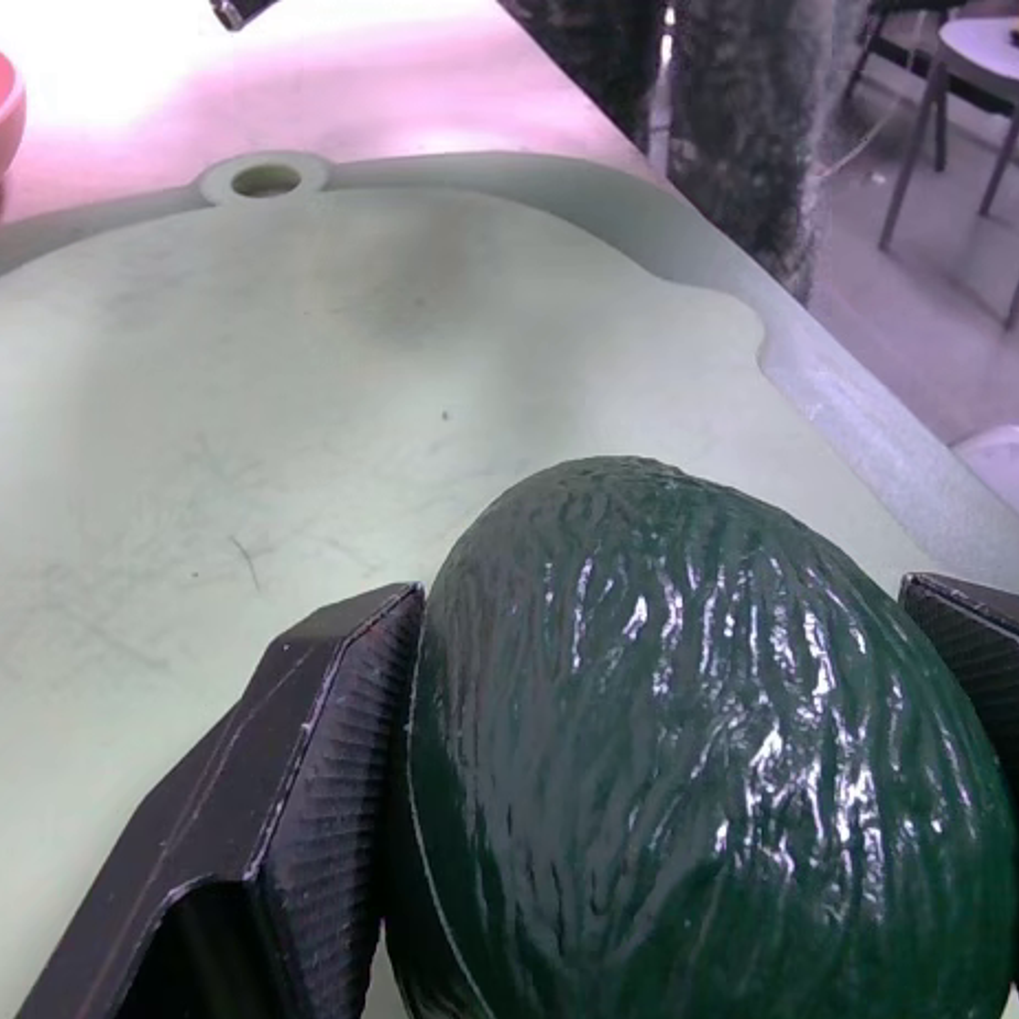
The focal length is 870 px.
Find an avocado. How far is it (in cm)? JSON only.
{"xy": [705, 824], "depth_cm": 6.0}
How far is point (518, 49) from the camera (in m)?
0.349
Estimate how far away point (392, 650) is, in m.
0.087
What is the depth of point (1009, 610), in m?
0.082
